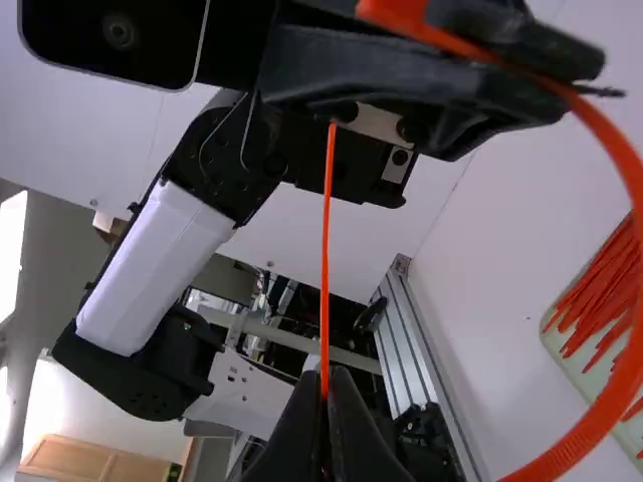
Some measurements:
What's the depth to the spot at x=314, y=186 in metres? Approximately 0.14 meters.
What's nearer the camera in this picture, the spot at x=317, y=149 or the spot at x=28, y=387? The nearer one is the spot at x=317, y=149.
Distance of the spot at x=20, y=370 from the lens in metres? That's 3.49 meters.
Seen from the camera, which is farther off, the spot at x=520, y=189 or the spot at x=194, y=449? I'd go with the spot at x=194, y=449.
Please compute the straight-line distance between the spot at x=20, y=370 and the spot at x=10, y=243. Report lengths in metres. About 1.33 meters, straight-line.
